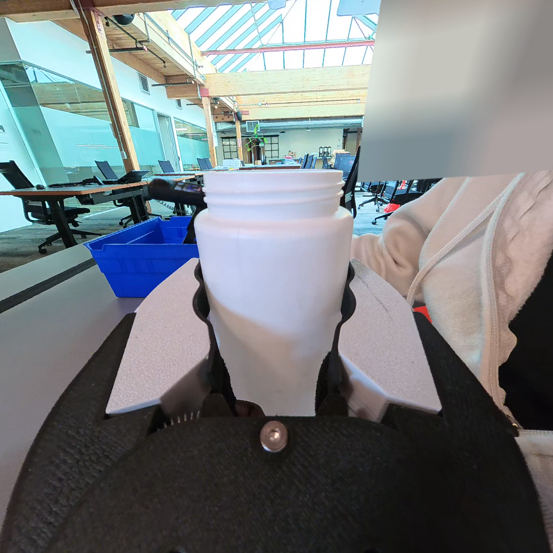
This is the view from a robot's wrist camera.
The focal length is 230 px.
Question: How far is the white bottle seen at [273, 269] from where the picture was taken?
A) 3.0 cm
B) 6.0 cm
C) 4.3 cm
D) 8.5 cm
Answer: D

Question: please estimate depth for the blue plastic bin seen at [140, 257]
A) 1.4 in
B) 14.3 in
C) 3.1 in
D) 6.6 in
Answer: B

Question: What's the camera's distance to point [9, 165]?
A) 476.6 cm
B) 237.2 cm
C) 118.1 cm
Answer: B

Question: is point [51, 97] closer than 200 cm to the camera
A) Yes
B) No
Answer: B

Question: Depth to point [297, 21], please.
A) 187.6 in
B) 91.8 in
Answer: A

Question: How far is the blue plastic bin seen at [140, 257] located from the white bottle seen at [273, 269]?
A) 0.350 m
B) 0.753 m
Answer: A

